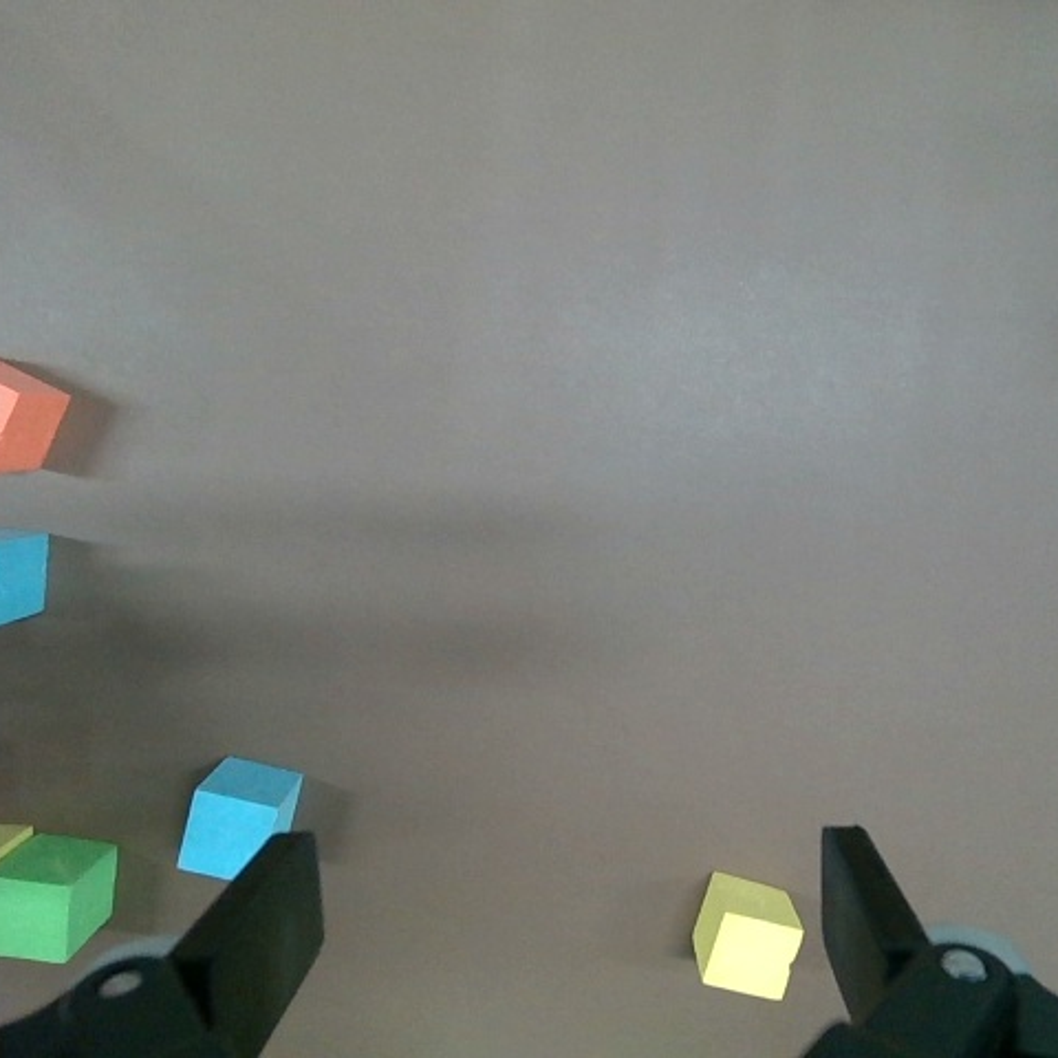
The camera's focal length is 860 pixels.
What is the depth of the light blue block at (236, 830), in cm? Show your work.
Actual size ≈ 8.1 cm
Opposite edges: (225, 878), (254, 762)
Size in the image = √((254 − 225)² + (878 − 762)²) = 120 px
Depth = focal length × actual size ÷ size in the image = 860 × 8.1 ÷ 120 = 58.0 cm
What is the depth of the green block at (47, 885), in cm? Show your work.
Actual size ≈ 8.5 cm
Opposite edges: (38, 960), (54, 836)
Size in the image = √((54 − 38)² + (960 − 836)²) = 125 px
Depth = focal length × actual size ÷ size in the image = 860 × 8.5 ÷ 125 = 58.5 cm
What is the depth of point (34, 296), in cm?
59.9
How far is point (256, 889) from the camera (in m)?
0.127
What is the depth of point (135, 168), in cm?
59.1
